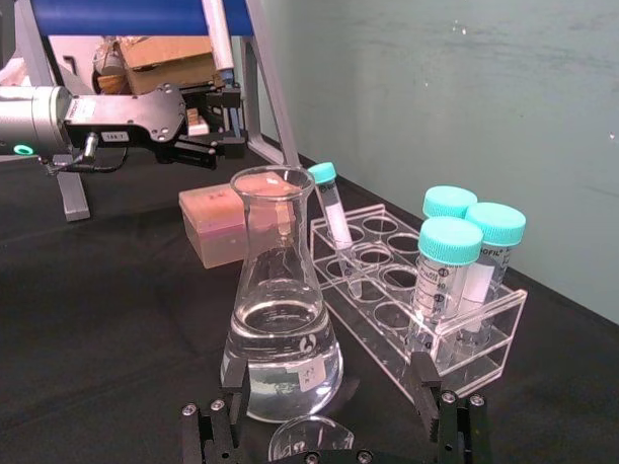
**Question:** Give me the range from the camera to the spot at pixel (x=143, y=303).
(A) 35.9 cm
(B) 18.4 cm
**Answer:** (A) 35.9 cm

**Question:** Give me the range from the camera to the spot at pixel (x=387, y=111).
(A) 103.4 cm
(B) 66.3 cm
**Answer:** (A) 103.4 cm

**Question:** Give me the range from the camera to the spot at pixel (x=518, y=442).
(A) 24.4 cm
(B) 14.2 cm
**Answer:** (A) 24.4 cm

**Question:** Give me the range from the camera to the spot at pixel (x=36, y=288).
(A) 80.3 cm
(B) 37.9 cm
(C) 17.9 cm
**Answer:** (B) 37.9 cm

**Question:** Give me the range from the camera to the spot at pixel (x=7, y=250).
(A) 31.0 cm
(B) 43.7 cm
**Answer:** (B) 43.7 cm

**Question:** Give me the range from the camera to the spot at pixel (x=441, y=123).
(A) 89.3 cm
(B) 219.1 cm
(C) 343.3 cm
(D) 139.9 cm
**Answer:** (A) 89.3 cm

